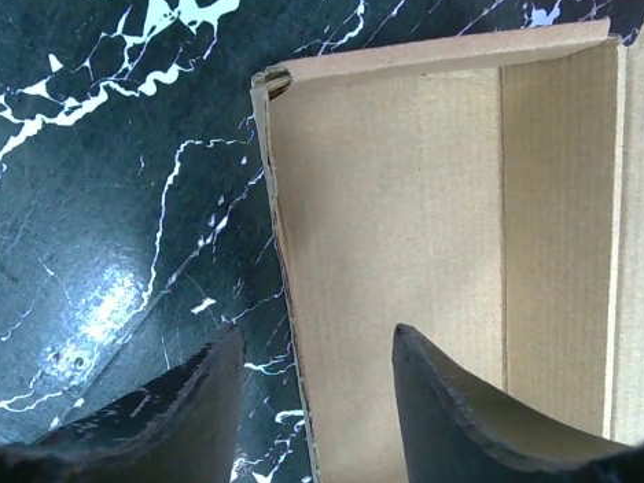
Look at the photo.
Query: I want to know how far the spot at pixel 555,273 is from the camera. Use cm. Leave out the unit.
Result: 18.7
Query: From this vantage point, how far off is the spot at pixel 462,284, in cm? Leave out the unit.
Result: 20.9
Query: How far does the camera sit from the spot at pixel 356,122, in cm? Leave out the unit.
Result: 18.4
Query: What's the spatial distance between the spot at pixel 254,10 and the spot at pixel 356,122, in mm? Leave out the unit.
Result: 47
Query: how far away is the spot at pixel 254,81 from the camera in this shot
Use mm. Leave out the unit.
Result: 170
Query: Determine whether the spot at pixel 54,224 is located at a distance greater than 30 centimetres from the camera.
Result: no
